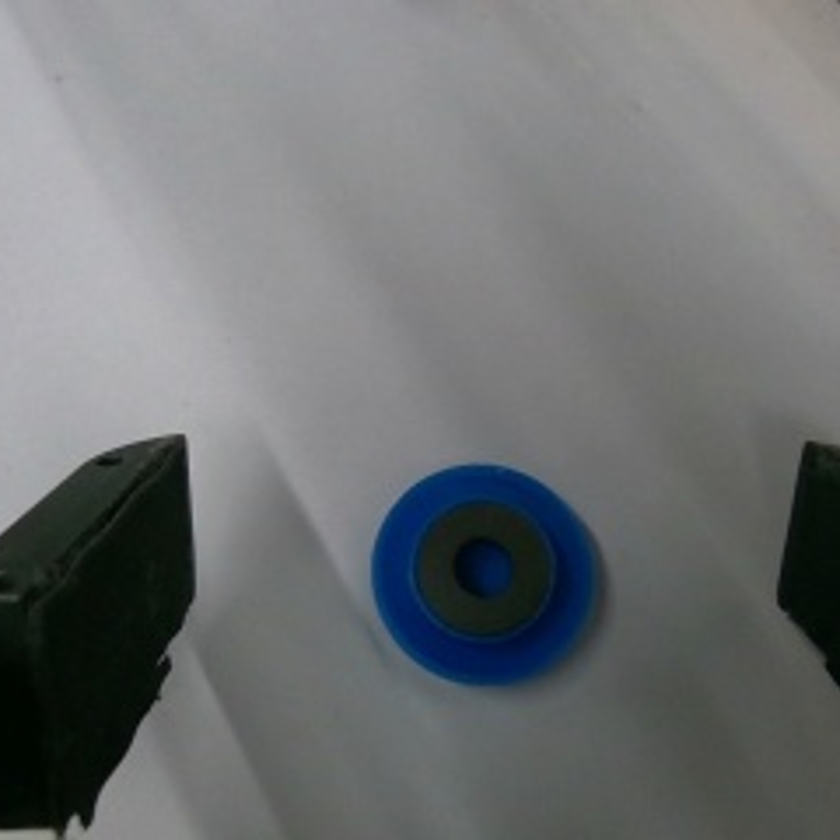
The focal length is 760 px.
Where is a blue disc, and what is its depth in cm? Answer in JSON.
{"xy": [491, 656], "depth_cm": 9.8}
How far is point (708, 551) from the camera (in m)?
0.108
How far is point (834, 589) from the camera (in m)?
0.081
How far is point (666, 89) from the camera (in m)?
0.136
